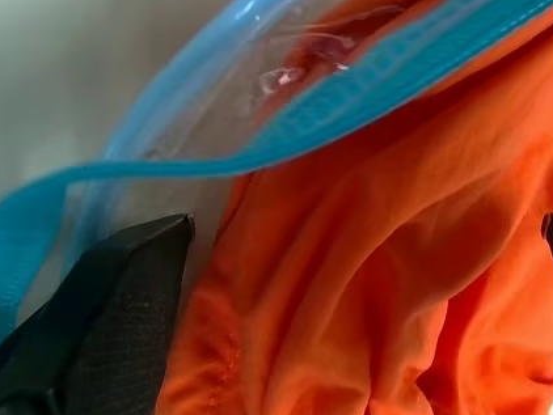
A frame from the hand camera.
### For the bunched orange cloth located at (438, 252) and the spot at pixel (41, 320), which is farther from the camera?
The bunched orange cloth located at (438, 252) is deeper.

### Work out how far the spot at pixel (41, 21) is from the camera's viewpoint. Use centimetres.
9.3 cm.

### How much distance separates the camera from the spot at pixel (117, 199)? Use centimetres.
9.6 cm from the camera.

